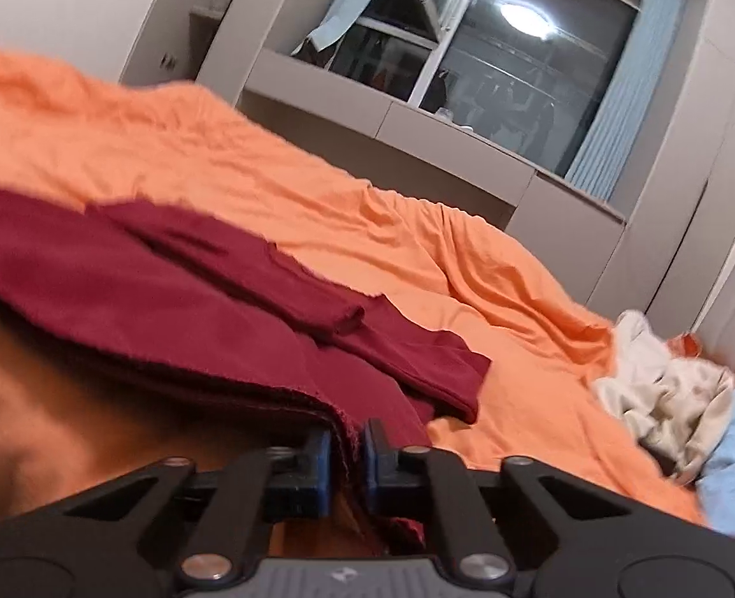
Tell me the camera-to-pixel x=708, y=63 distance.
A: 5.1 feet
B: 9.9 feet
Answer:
A
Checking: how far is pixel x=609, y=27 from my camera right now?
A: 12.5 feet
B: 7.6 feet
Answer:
B
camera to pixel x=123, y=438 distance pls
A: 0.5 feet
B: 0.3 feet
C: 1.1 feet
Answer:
A
